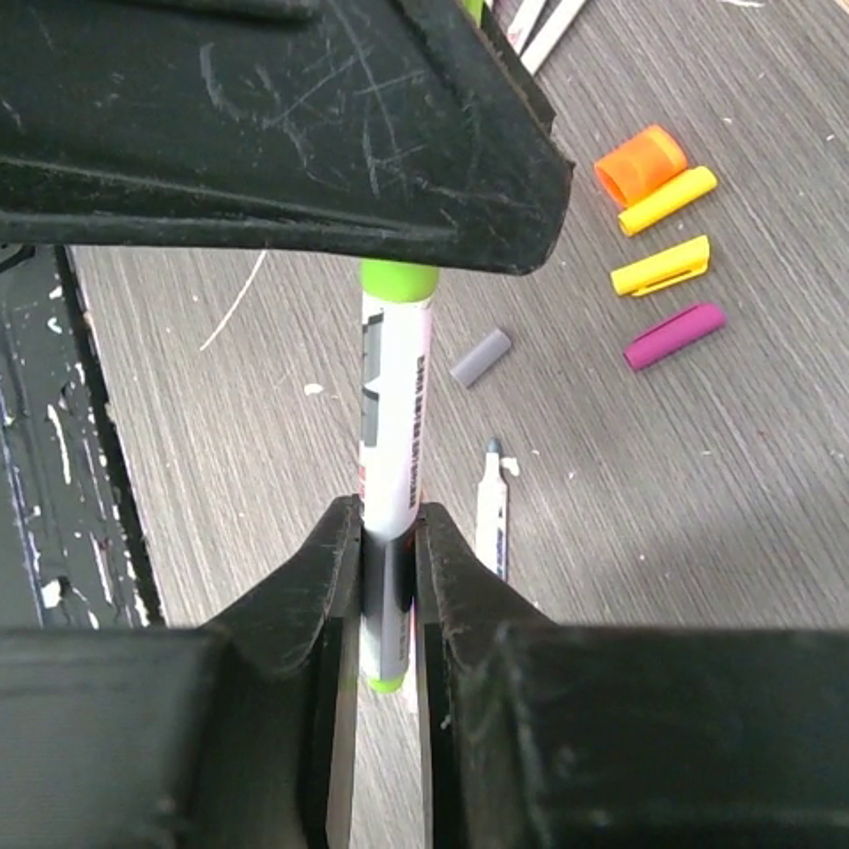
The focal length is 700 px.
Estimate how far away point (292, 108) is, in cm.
7.2
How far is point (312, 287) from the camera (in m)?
0.361
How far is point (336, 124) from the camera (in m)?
0.074
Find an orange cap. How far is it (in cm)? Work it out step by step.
Location: (630, 172)
Endpoints: (626, 143), (655, 188)
Apparent span = sqrt((655 - 626)^2 + (188 - 143)^2) = 54 px
Actual span: about 2.5 cm
Depth = focal length * actual span / apparent span = 700 * 2.5 / 54 = 32.4 cm
